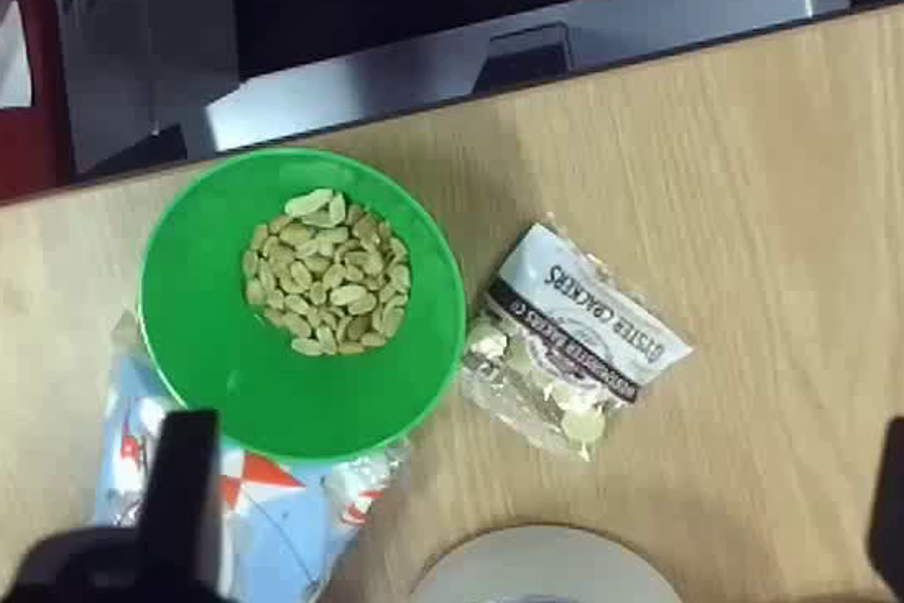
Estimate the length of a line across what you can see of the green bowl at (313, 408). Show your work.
True span ~ 15.9 cm
Edge pixels: (172, 205), (436, 403)
Span in pixels = sqrt((436 - 172)**2 + (403 - 205)**2) = 330 px
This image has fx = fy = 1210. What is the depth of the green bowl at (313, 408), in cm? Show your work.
Distance = focal length * true span / span in pixels = 1210 * 15.9 / 330 = 58.3 cm
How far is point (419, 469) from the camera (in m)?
0.65
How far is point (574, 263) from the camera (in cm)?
59.8
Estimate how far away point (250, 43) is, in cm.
138.0
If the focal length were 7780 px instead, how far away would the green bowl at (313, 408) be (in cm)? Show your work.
Distance = focal length * true span / span in pixels = 7780 * 15.9 / 330 = 374.9 cm
